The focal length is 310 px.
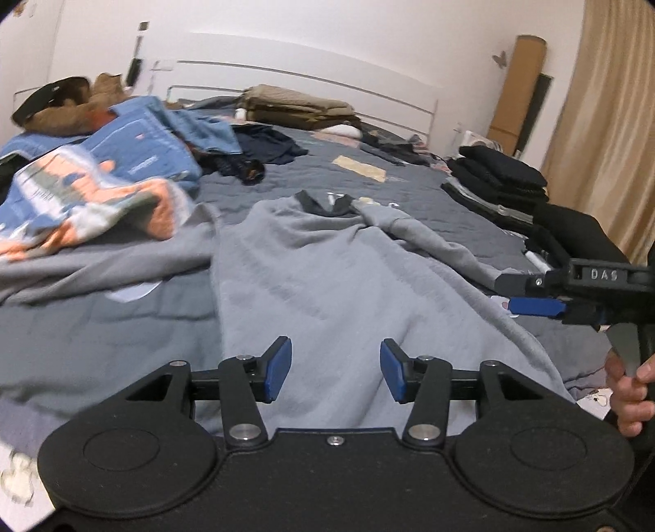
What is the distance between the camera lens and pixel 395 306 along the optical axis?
0.382 meters

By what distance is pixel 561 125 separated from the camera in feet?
4.707

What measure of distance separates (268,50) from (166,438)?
6.533ft

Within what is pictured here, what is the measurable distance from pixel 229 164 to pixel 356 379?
1.852 feet

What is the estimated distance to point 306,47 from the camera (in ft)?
4.936

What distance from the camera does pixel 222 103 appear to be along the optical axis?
1452 millimetres

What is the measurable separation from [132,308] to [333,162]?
87.9 cm

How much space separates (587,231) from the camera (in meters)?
0.592

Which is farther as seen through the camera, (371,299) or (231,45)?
(231,45)

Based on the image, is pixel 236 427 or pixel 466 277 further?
pixel 466 277

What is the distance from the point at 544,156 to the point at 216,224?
213.2 cm

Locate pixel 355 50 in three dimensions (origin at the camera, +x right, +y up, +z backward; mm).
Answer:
(121, 1404, -1595)

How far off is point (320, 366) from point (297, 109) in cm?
148.8

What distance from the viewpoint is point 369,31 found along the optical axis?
5.039ft

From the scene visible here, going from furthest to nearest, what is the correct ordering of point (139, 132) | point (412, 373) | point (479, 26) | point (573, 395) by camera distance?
point (479, 26), point (139, 132), point (573, 395), point (412, 373)

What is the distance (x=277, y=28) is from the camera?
1.415m

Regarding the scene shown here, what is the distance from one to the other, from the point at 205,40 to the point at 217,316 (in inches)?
74.73

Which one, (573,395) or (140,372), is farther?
(573,395)

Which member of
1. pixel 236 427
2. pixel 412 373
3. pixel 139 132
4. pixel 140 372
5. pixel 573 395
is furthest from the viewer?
pixel 139 132

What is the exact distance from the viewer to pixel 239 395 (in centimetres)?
7.7

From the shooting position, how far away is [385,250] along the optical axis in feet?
1.594

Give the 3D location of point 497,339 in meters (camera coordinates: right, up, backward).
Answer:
(0.221, -0.096, -0.375)

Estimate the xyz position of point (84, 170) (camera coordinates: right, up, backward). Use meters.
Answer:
(-0.466, 0.184, -0.401)
